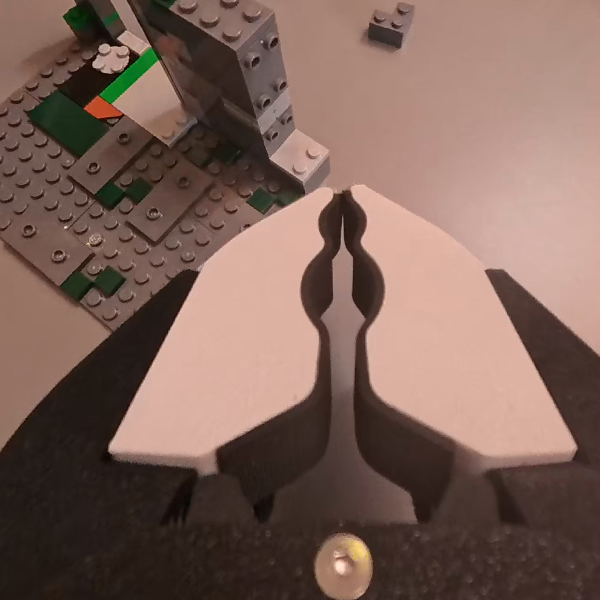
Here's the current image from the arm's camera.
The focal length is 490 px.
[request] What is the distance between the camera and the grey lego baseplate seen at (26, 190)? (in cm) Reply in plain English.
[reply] From the look of it, the grey lego baseplate seen at (26, 190) is 20 cm from the camera.
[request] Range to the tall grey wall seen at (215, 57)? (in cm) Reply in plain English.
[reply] In camera coordinates, the tall grey wall seen at (215, 57) has a depth of 13 cm.
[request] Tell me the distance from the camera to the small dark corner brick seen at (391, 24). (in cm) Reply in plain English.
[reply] The distance from the camera to the small dark corner brick seen at (391, 24) is 19 cm.
